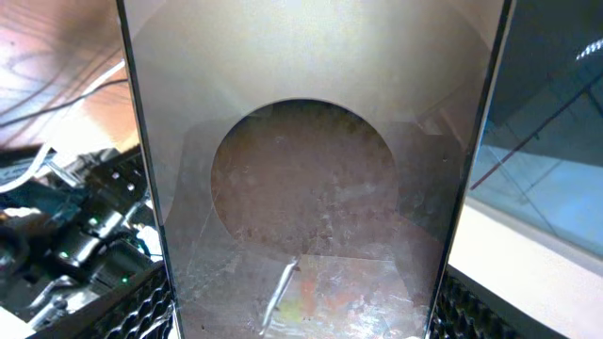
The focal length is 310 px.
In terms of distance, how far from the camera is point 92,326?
61 millimetres

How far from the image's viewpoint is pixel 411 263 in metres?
0.083

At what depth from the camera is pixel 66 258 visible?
1.245 feet

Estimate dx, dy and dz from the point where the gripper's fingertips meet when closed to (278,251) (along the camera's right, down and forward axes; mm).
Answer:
(-6, -12, -13)

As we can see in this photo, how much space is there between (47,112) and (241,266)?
562mm

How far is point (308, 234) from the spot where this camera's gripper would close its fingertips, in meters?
0.023

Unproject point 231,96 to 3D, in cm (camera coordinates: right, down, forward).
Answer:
(-1.6, -1.6, 6.8)

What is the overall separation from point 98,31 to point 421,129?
50.0 centimetres

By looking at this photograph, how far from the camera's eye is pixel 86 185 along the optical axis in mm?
369

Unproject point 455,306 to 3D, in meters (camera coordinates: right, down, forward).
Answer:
(0.041, 0.037, 0.082)

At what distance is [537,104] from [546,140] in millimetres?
143

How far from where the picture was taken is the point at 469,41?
6.2 cm

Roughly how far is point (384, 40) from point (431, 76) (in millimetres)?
13

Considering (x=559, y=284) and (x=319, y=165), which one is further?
(x=559, y=284)

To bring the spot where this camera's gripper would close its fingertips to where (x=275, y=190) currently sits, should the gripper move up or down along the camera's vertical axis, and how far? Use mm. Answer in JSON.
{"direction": "up", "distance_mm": 29}

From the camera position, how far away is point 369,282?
0.085 meters

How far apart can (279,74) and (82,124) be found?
2.240 feet

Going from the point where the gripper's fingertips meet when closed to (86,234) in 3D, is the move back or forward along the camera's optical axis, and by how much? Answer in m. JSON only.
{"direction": "forward", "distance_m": 0.289}

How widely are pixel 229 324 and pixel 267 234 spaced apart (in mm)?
34

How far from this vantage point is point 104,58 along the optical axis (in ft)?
1.567

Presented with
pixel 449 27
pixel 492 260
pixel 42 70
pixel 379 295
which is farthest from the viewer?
pixel 492 260

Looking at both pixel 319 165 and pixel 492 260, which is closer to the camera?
pixel 319 165

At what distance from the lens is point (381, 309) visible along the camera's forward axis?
89 mm

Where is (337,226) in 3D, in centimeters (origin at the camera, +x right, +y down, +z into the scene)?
(0.9, 1.5, 7.9)

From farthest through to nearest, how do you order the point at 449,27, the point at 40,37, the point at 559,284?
the point at 559,284
the point at 40,37
the point at 449,27

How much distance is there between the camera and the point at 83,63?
1.468ft

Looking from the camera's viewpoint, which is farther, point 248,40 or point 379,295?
point 379,295
